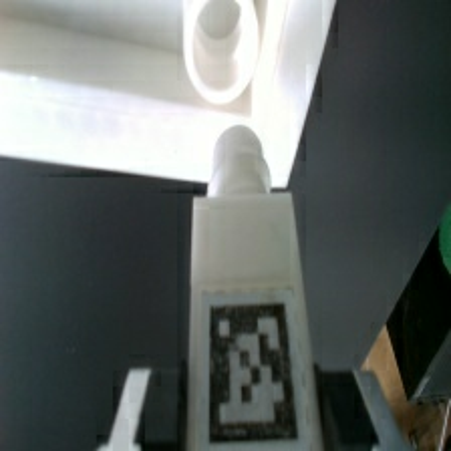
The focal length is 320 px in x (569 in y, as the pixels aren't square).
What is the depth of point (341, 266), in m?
0.258
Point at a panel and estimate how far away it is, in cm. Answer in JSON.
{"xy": [101, 121], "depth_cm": 14.7}
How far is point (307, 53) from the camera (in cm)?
14.5
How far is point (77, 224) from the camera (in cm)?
21.0
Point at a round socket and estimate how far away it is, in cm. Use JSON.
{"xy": [222, 41], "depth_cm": 16.0}
